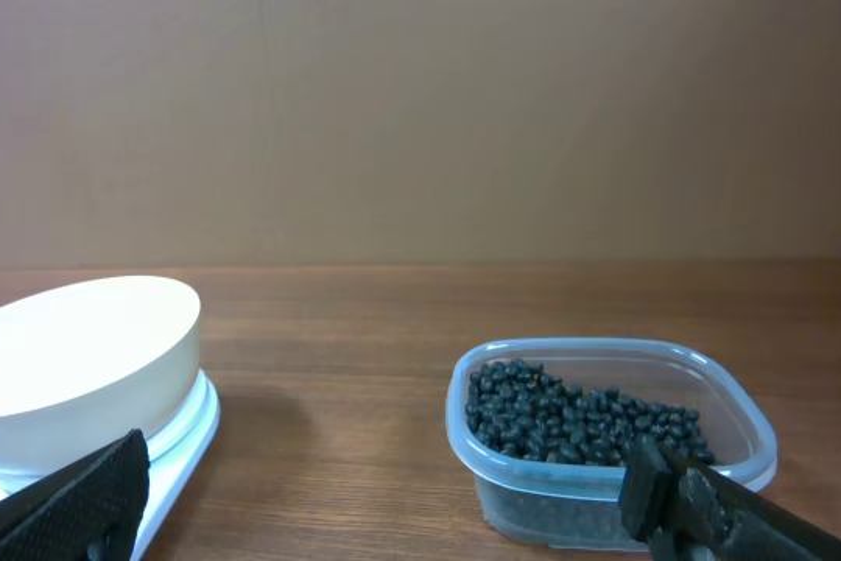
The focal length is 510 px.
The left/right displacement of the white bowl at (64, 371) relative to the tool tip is 25.2 cm to the left.
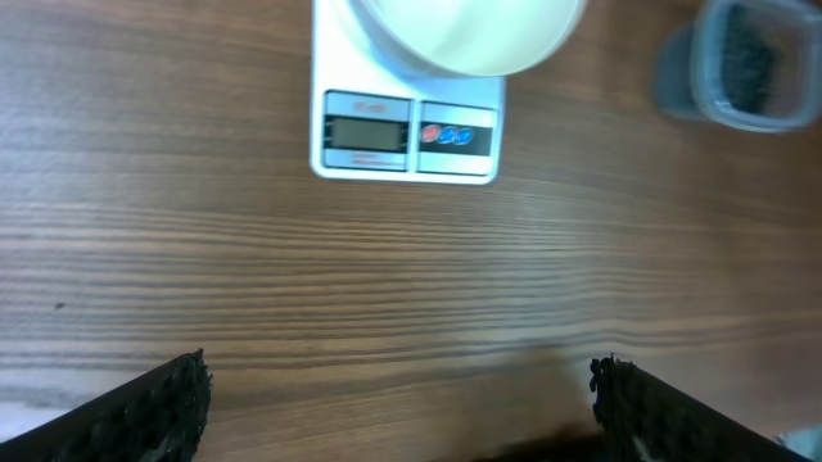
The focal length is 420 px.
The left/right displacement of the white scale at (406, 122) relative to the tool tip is 0.4 cm to the left.
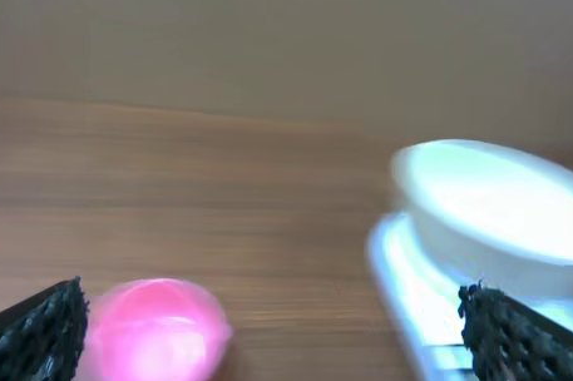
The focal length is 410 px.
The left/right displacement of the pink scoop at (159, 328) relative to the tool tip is 8.3 cm to the left.
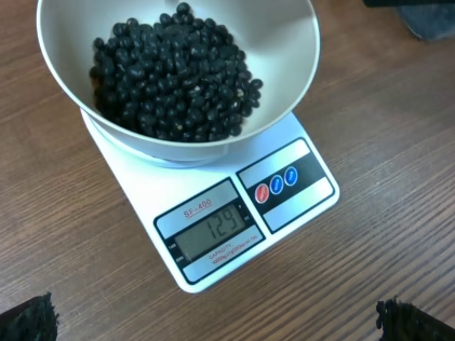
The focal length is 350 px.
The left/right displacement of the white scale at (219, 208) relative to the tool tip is 0.5 cm to the left.
